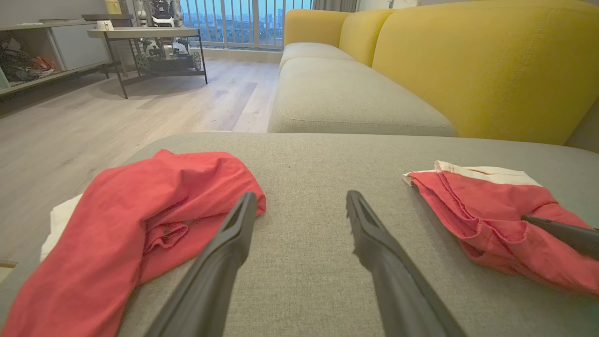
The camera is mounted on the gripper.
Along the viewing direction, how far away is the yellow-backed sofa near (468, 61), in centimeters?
65.1
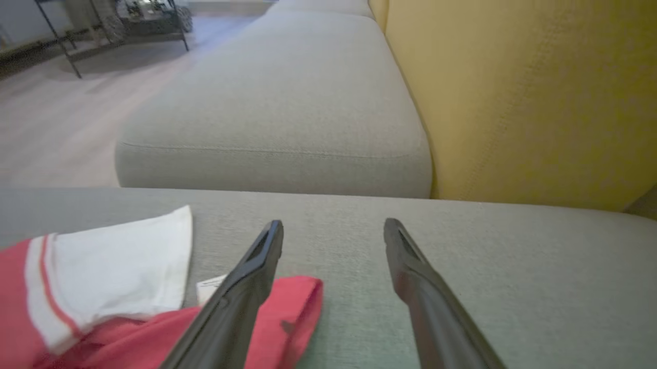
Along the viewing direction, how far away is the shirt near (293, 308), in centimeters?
17.5
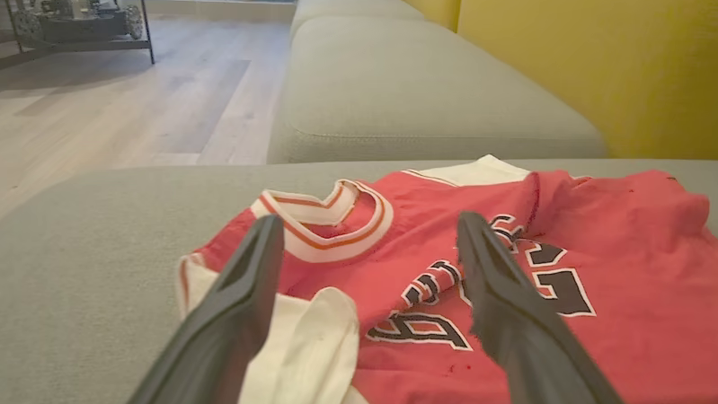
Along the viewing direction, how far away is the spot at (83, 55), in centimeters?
208.7
